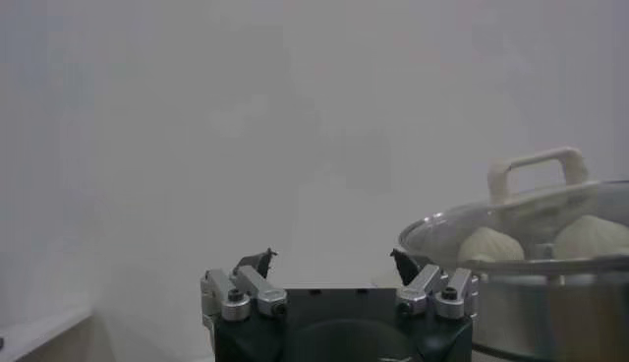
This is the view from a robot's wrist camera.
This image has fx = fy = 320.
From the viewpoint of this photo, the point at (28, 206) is 660 millimetres away.
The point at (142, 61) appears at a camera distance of 639 millimetres.
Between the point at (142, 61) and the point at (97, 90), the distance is 106 millimetres.
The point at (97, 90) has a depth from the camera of 642 millimetres.
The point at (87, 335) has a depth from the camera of 693 millimetres.
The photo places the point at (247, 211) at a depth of 673 millimetres.
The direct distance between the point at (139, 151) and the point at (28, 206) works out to 258 millimetres.
